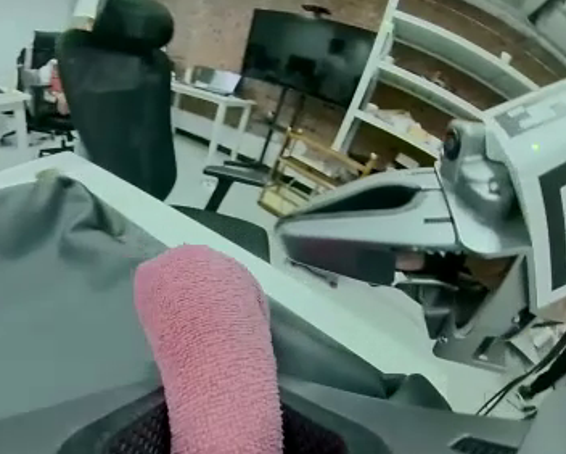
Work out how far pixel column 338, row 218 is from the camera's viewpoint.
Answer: Roughly 0.14 m
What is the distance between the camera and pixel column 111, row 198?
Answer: Roughly 0.32 m
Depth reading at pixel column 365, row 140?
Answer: Roughly 2.50 m
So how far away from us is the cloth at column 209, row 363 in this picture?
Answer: Roughly 0.06 m
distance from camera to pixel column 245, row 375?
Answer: Roughly 0.06 m
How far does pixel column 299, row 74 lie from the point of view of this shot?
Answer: Roughly 2.24 m
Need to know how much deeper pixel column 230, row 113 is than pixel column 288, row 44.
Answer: Roughly 0.79 m
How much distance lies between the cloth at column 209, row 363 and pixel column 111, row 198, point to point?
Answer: Roughly 0.36 m
